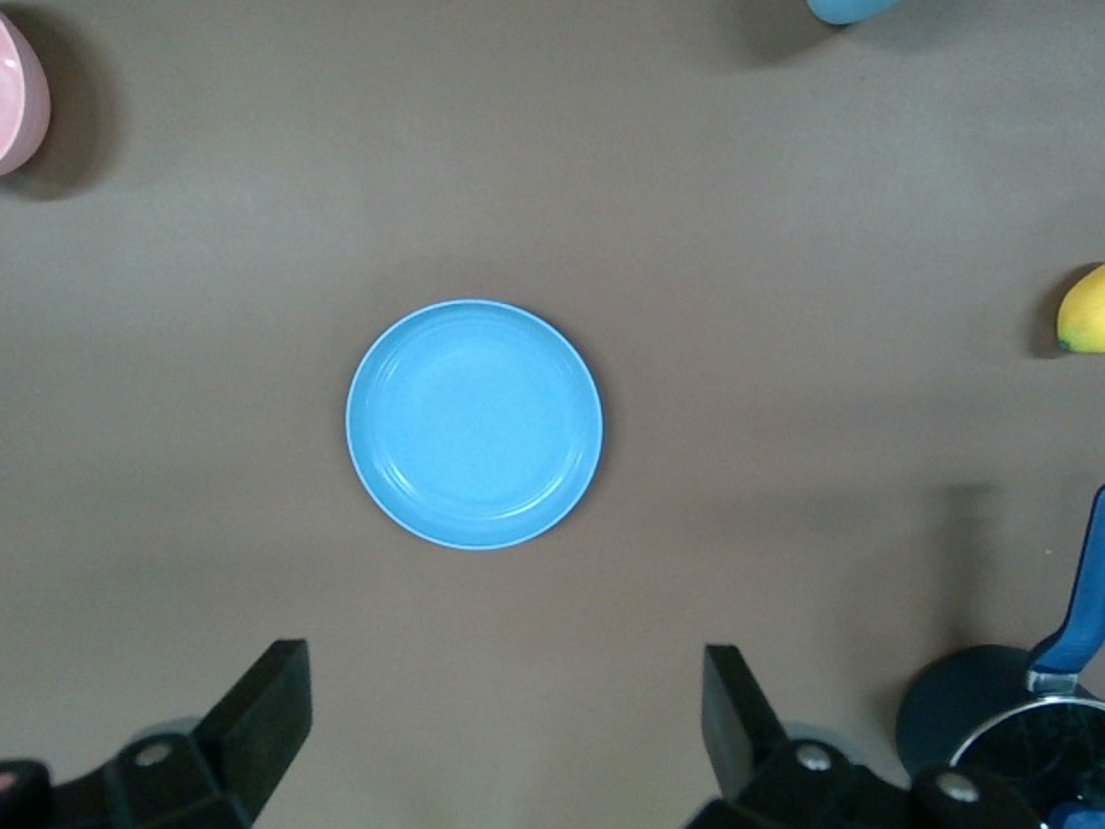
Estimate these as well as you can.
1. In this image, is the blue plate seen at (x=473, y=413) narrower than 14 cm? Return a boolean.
false
